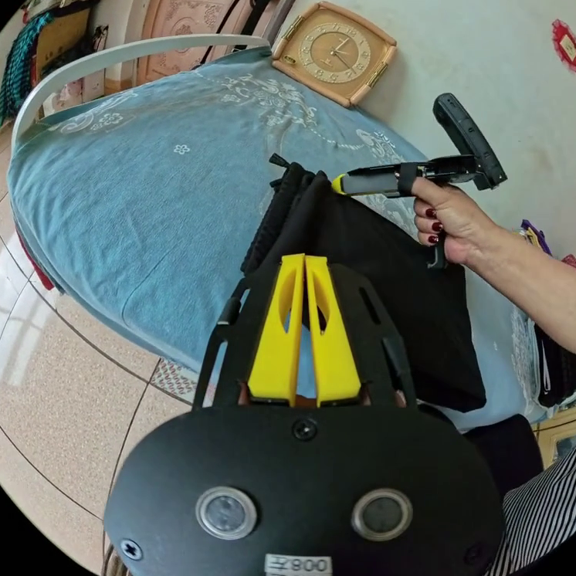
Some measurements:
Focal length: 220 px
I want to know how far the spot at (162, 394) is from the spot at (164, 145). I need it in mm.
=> 1070 millimetres
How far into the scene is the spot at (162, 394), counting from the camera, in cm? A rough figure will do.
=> 93 centimetres
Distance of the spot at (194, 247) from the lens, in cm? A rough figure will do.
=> 32 centimetres
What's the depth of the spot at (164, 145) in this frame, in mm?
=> 371 millimetres
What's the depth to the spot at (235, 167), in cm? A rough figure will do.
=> 42 centimetres
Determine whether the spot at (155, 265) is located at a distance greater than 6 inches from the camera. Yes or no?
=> yes
